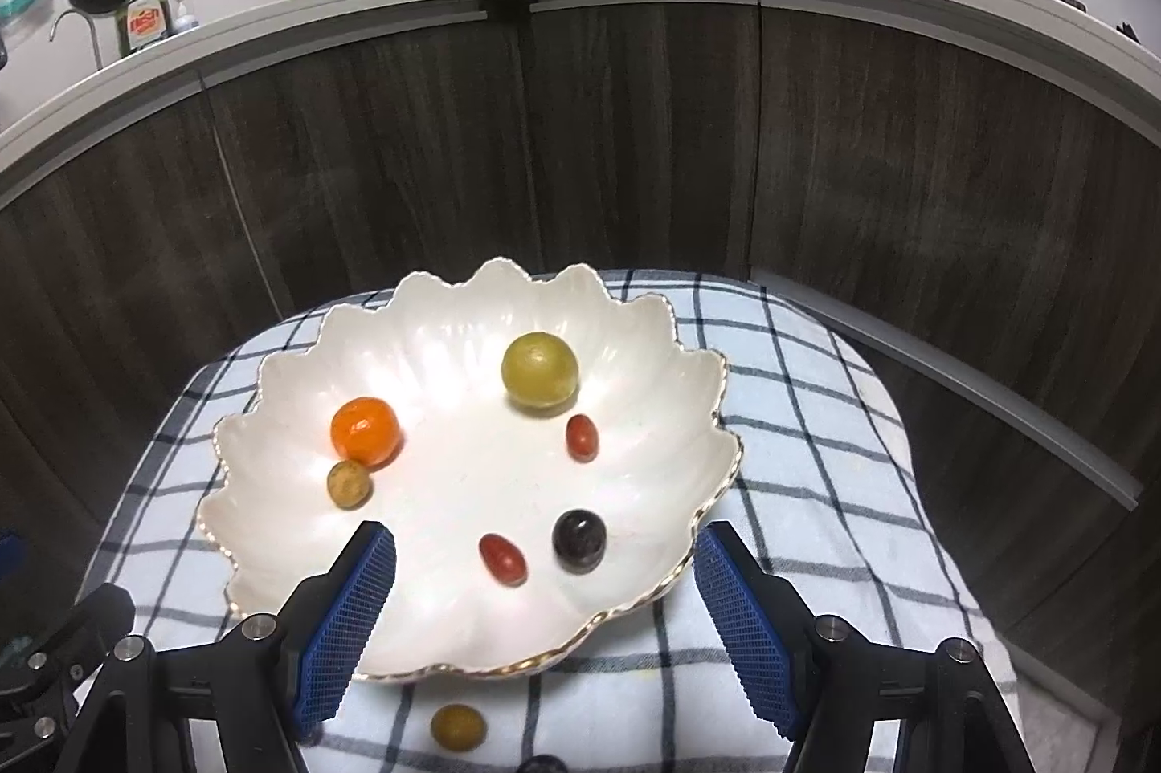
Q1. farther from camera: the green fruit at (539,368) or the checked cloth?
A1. The farther one is the green fruit.

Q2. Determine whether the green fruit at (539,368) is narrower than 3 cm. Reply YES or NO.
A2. NO

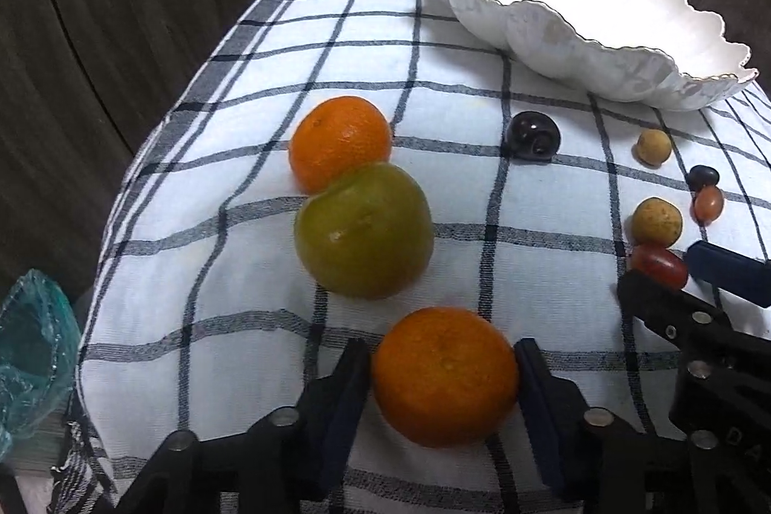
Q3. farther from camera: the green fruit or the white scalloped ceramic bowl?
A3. The farther one is the white scalloped ceramic bowl.

